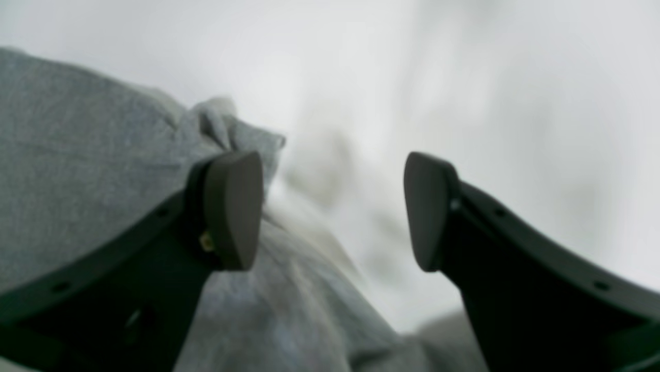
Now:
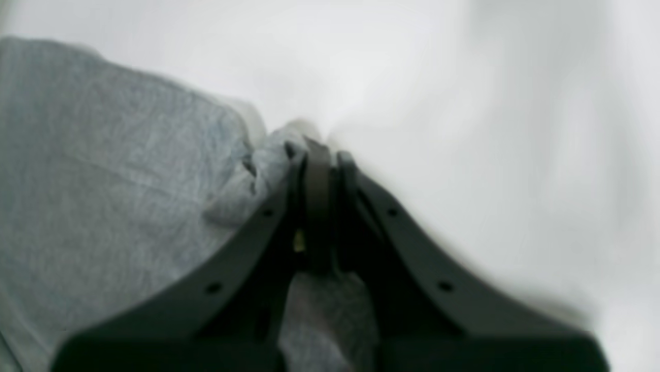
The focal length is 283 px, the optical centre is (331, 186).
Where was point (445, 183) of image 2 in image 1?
[288, 119]
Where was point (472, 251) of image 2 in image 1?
[303, 156]
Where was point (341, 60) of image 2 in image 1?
[222, 44]
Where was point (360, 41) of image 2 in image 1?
[235, 32]
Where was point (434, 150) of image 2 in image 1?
[281, 100]
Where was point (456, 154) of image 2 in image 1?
[293, 101]
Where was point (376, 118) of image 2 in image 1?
[247, 82]
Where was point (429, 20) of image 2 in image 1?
[275, 21]
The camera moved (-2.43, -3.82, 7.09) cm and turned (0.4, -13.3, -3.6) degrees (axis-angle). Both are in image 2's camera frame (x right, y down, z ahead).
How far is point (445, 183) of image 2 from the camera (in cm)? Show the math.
In image 1: (288, 119)
Lens distortion: small
Without the rotation = (288, 119) rotated by (-0.4, 13.3, 3.6) degrees = (358, 121)
Parallax in x = 358 - 445 = -87 px
Pixels from centre = 358 - 331 = 27 px
Depth = (focal length * move right - pixels from centre * move ahead) / parallax = (283 * (-2.43) - 27 * 7.09) / (-87) = (-687.69 - 191.43) / (-87) = -879.12 / (-87) = 10.1 cm
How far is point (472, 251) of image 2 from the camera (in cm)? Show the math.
In image 1: (303, 156)
Lens distortion: small
Without the rotation = (303, 156) rotated by (-0.4, 13.3, 3.6) degrees = (371, 158)
Parallax in x = 371 - 472 = -101 px
Pixels from centre = 371 - 331 = 40 px
Depth = (focal length * move right - pixels from centre * move ahead) / parallax = (283 * (-2.43) - 40 * 7.09) / (-101) = (-687.69 - 283.6) / (-101) = -971.29 / (-101) = 9.6 cm
